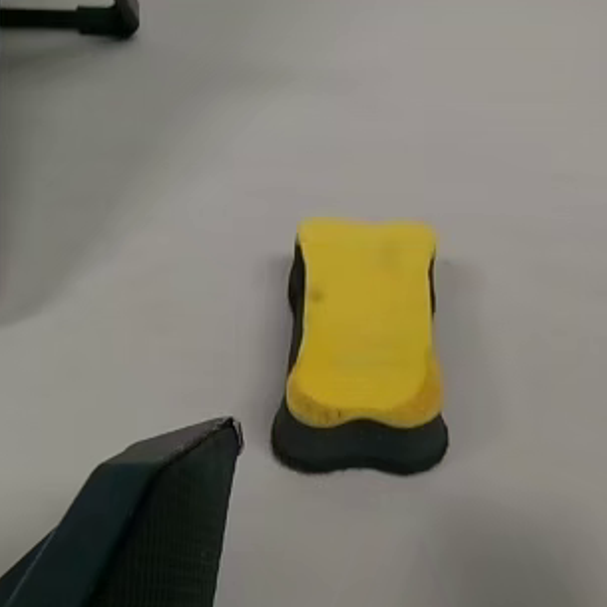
### I'm curious how wide the small bright yellow eraser block is. Reply in plain English.
That'd be about 1.1 inches.

### depth from camera for the small bright yellow eraser block
Reply in plain English.
It's about 6.4 inches away.

